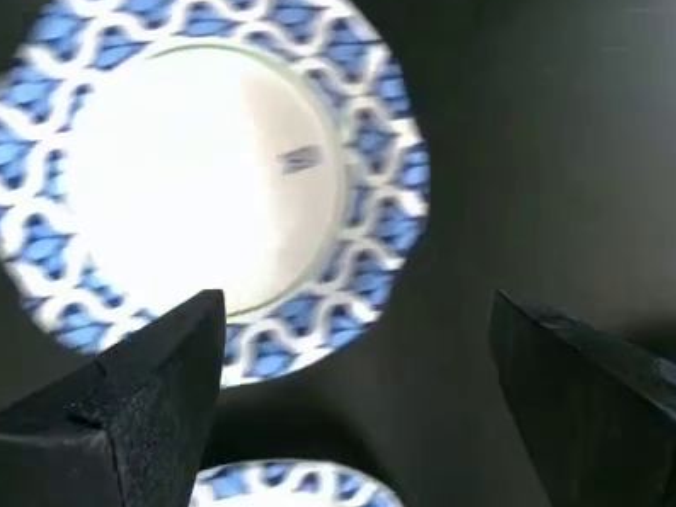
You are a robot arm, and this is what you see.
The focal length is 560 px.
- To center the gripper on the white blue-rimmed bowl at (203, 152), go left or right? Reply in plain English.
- For alignment with the white blue-rimmed bowl at (203, 152), the direction of travel is left.
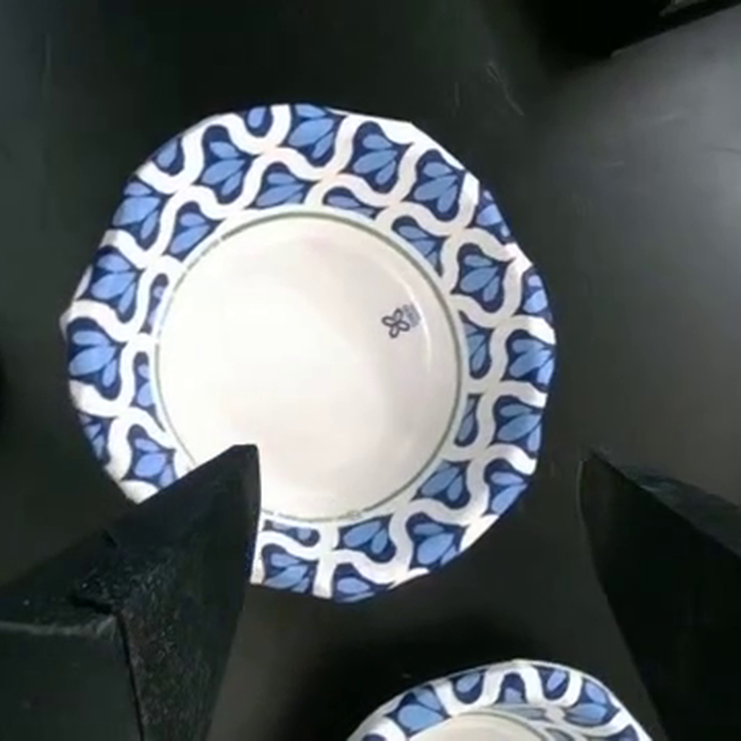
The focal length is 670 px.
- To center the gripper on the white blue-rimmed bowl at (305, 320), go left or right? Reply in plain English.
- For alignment with the white blue-rimmed bowl at (305, 320), the direction of travel is left.
